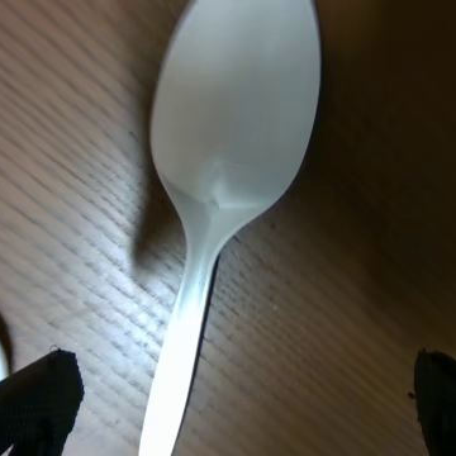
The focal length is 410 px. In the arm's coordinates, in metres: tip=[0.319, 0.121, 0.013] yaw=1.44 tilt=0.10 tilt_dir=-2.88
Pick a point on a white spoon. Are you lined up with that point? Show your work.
White spoon: pixel (241, 74)
Going straight down, the gripper lands at: (243, 313)
Gap right in the image ≈ -0.002 m
Gap up in the image ≈ 0.065 m
Image right, in the arm's axes = (cos(yaw), sin(yaw)) = (cos(1.44), sin(1.44)) = (0.130, 0.991)
Image up, in the arm's axes = (-sin(yaw), cos(yaw)) = (-0.991, 0.130)
Move = gap right * image right + gap up * image up = -0.002 * (0.130, 0.991) + 0.065 * (-0.991, 0.130) = (-0.065, 0.006) m
Goal = tip + move = (0.319, 0.121) + (-0.065, 0.006) = (0.254, 0.127) m
Distance to move = sqrt((-0.065)^2 + 0.006^2) = 0.065 m
Lined up (within 0.02 m)? 0.065 >= 0.02, so no
